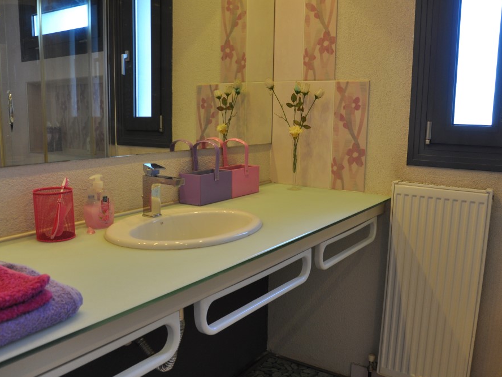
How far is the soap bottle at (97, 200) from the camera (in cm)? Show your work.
Edges: (94, 174), (94, 233)
True span ≈ 18.6 cm
Span in pixels = 233 - 174 = 59 px
Focal length ≈ 460 px
Distance = focal length · true span / span in pixels = 460 · 18.6 / 59 = 145.0 cm
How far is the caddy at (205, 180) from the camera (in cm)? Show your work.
Edges: (205, 140), (205, 205)
True span ≈ 26.5 cm
Span in pixels = 205 - 140 = 65 px
Distance = focal length · true span / span in pixels = 460 · 26.5 / 65 = 187.5 cm
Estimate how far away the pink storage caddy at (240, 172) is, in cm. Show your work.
Edges: (229, 138), (250, 194)
True span ≈ 26.4 cm
Span in pixels = √((250 - 229)² + (194 - 138)²) = 60 px
Distance = focal length · true span / span in pixels = 460 · 26.4 / 60 = 202.4 cm
